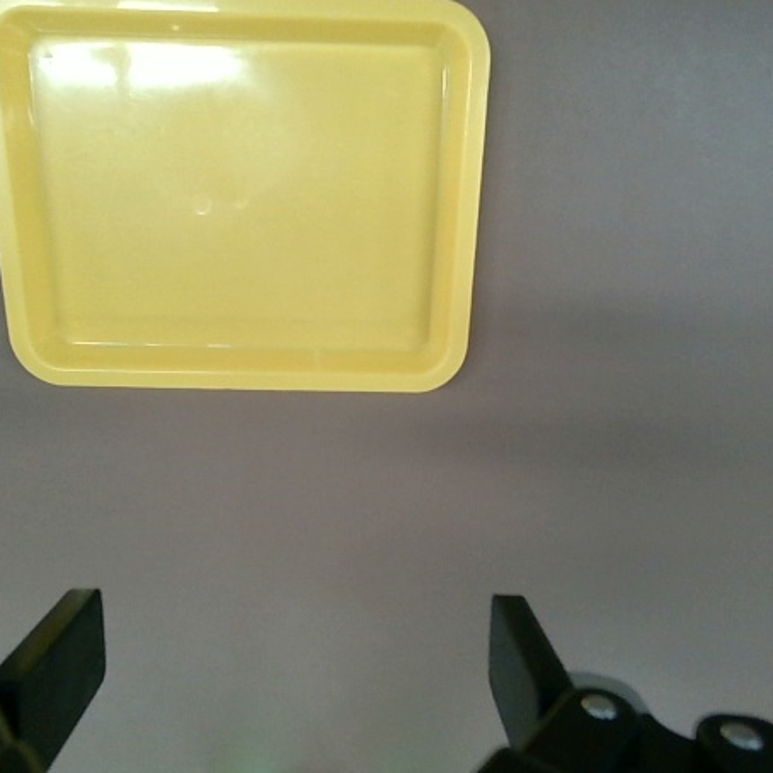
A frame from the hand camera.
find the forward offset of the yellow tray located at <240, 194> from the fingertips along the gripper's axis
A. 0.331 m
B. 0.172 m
A. 0.331 m
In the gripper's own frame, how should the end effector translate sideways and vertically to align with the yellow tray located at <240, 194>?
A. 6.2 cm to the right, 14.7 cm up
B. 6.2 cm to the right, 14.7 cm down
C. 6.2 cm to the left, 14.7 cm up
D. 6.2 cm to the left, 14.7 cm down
C. 6.2 cm to the left, 14.7 cm up
